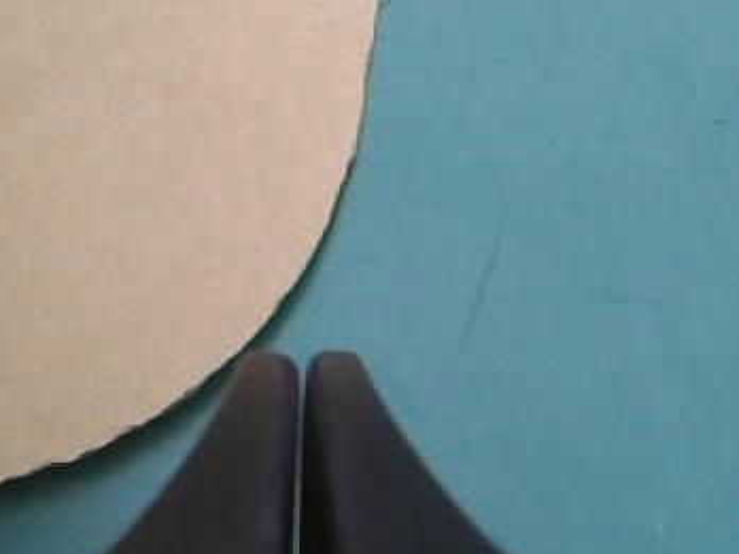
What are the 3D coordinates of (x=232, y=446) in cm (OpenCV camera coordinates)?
(-1.2, 1.5, 9.6)

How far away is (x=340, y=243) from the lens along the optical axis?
9.52 inches

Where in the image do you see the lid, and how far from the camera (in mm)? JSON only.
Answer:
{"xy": [141, 119], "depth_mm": 247}

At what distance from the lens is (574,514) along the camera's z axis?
0.227 metres

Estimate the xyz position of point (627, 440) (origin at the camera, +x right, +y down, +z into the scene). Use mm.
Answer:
(54, 34, 233)

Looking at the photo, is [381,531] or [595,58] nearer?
[381,531]

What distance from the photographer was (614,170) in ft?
0.834

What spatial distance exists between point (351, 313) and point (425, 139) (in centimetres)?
4.8

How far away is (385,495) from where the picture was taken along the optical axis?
3.54 inches

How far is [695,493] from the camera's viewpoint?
23.1 cm

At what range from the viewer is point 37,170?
0.240 metres

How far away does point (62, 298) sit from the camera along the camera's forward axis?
0.758 ft

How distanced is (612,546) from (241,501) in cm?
15.4

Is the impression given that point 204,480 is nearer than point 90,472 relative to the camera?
Yes

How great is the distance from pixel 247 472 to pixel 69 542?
0.139 metres

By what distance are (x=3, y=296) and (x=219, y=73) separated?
0.243ft

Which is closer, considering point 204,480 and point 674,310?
point 204,480

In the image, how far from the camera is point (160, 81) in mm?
251
